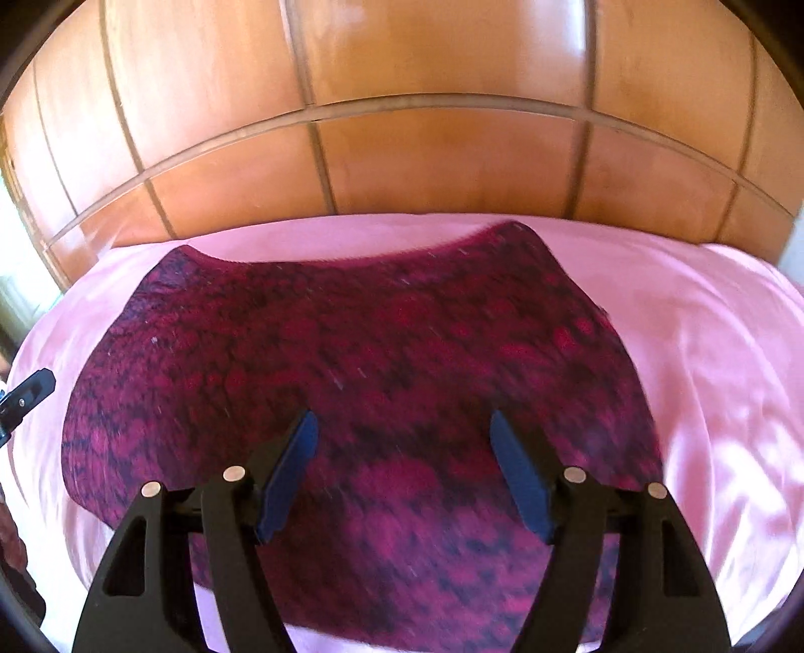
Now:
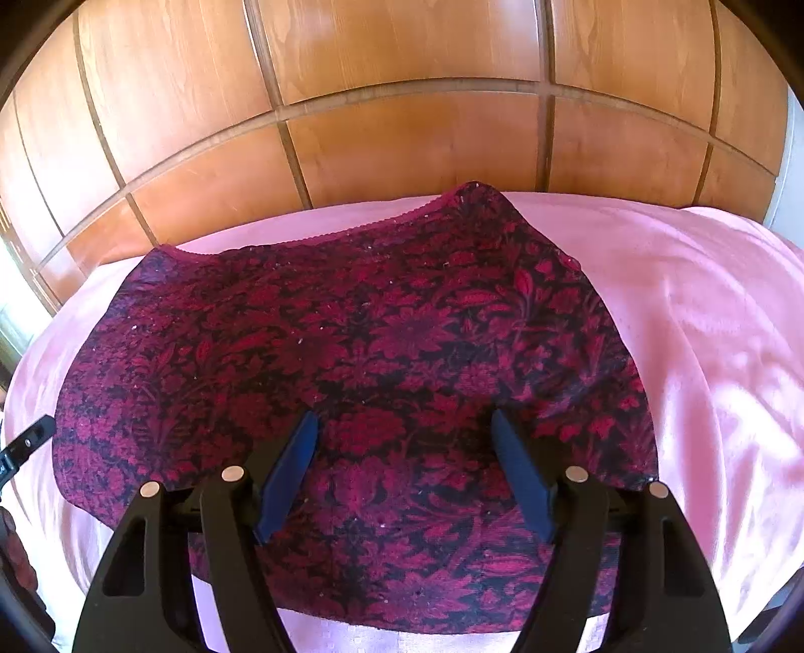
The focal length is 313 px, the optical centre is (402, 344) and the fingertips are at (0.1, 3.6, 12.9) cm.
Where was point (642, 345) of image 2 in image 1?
[656, 396]
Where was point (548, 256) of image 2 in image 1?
[588, 319]
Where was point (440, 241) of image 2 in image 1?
[479, 284]
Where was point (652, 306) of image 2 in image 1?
[668, 355]
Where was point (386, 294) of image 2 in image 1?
[422, 338]
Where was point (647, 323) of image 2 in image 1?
[663, 374]
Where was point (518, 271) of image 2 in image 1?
[558, 328]
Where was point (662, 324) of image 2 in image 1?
[675, 376]
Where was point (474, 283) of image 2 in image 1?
[512, 335]
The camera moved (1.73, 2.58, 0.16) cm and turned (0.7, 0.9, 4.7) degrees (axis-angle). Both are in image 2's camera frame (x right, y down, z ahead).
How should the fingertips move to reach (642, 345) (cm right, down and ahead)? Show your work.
Same point in image 1: (656, 396)
Lens distortion: too large to triangulate
Depth ≈ 19.6 cm
Right of the camera ≈ 19.2 cm
Down from the camera ≈ 0.1 cm
From the fingertips = (right, down, depth) − fingertips = (19.2, 0.1, 19.6) − (0.1, 3.6, 12.9) = (19.1, -3.5, 6.7) cm
Between the fingers? no
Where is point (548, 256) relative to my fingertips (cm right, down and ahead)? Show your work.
Same point in image 1: (588, 319)
Lens distortion: too large to triangulate
Depth ≈ 13.6 cm
Right of the camera ≈ 7.1 cm
Down from the camera ≈ -4.3 cm
From the fingertips = (right, down, depth) − fingertips = (7.1, -4.3, 13.6) − (0.1, 3.6, 12.9) = (7.0, -7.9, 0.7) cm
Between the fingers? no
